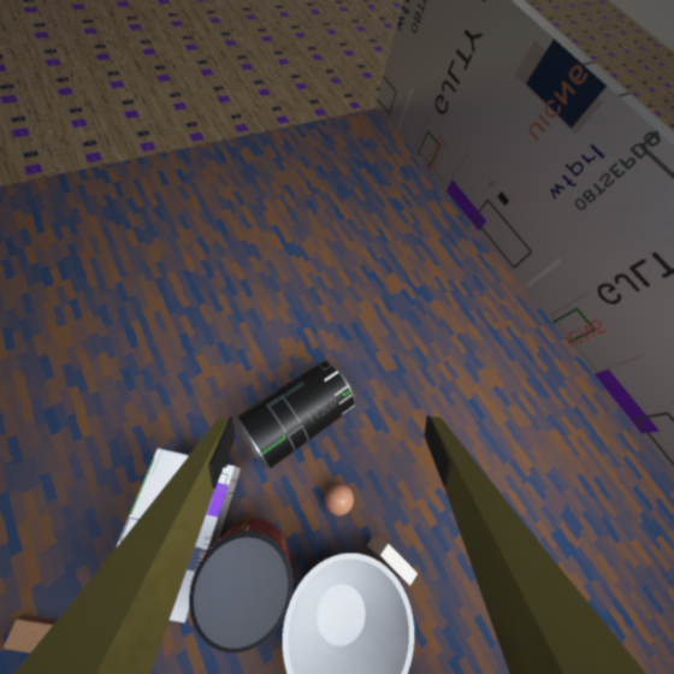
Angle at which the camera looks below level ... 65 degrees
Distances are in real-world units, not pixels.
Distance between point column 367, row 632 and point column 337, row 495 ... 0.126 meters
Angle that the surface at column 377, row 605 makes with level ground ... 54 degrees
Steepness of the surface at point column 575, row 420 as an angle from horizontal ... 0 degrees
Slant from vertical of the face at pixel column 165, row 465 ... 90 degrees
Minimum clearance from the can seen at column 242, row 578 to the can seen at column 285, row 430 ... 0.048 meters
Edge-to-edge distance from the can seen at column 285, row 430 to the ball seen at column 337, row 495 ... 0.054 meters
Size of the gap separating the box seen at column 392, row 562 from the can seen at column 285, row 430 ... 0.123 meters
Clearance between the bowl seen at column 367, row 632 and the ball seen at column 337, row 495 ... 0.041 meters
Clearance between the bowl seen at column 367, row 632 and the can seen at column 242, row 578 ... 0.008 meters
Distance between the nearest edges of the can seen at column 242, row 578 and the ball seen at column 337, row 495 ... 0.052 meters
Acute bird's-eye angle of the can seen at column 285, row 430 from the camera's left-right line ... 37 degrees
